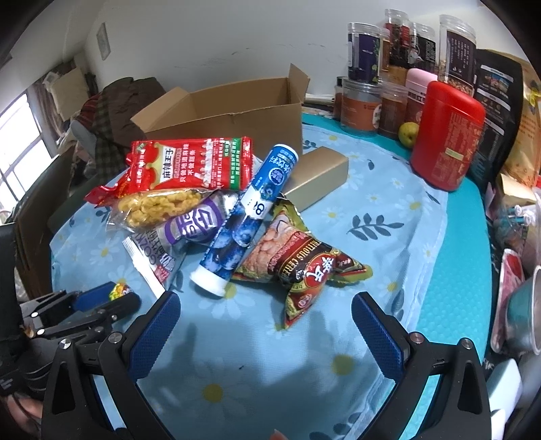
* **pixel of the nut packet:** [297, 261]
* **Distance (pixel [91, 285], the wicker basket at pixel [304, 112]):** Not found
* **the open cardboard box at pixel [230, 108] distance from viewpoint:** 17 inches
* **the gold box at pixel [314, 176] range from camera:** 8 inches
* **camera-to-pixel [429, 265] distance:** 6 inches
* **pixel [207, 332] distance to camera:** 6 inches
